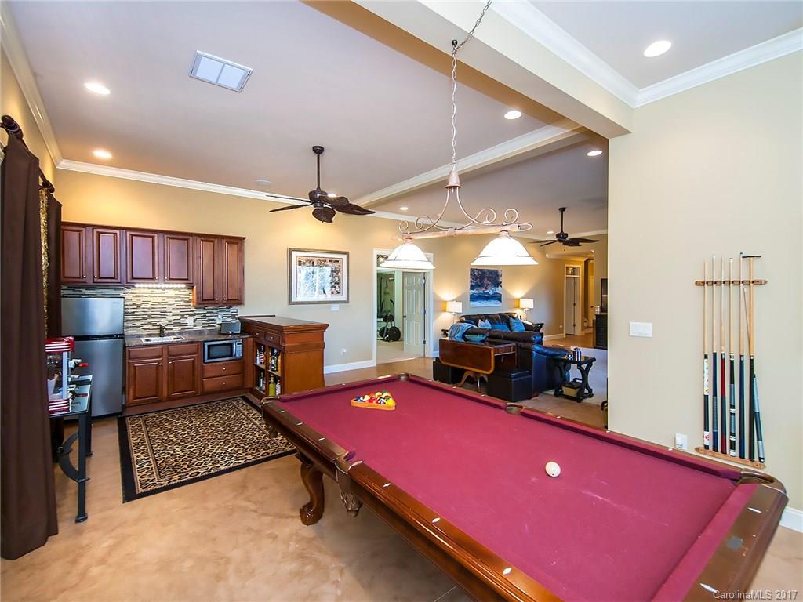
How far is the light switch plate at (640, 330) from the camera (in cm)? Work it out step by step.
Endpoints: (628, 329), (652, 330)
Physical size ≈ 20.1 cm
Size in the image = √((652 - 628)² + (330 - 329)²) = 24 px
Focal length ≈ 370 px
Distance = focal length · physical size / size in the image = 370 · 20.1 / 24 = 309.9 cm
